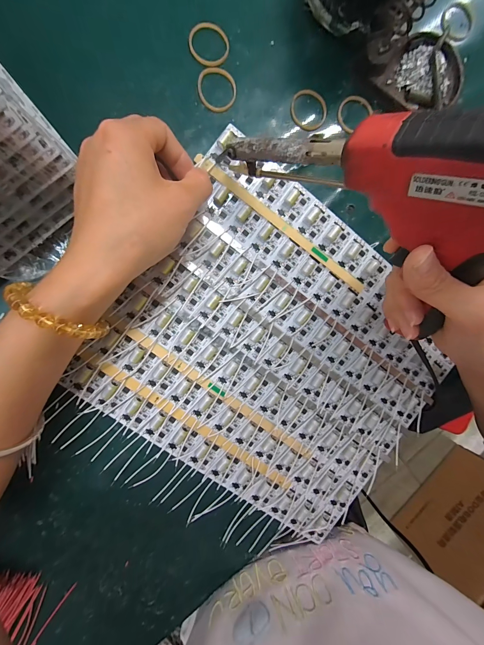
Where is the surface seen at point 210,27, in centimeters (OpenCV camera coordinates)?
(-2.4, -22.3, 19.7)

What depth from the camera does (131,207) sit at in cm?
13.7

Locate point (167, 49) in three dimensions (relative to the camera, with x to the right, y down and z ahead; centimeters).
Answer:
(-5.6, -20.6, 19.6)

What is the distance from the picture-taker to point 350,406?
0.774 ft

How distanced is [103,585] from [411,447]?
1167 mm

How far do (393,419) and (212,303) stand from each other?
197mm

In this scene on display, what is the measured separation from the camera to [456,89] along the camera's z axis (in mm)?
225

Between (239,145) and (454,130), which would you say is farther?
(239,145)

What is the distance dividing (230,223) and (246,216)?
0.014 metres

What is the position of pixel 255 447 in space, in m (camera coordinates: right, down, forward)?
(0.012, 0.111, 0.231)

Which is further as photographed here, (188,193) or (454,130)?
(188,193)

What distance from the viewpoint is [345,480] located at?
242 millimetres

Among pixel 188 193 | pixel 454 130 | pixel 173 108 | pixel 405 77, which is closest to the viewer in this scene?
pixel 454 130

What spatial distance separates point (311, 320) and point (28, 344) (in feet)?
0.638

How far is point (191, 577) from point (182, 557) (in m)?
0.019

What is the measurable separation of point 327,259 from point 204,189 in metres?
0.115

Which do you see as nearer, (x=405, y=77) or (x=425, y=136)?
(x=425, y=136)

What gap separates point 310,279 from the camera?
8.73 inches

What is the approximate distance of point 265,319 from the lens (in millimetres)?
219

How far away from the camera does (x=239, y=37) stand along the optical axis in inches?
7.98

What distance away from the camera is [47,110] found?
0.182 metres

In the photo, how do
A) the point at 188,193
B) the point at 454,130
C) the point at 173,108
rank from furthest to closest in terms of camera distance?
the point at 173,108, the point at 188,193, the point at 454,130

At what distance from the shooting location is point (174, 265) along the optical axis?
20.4cm
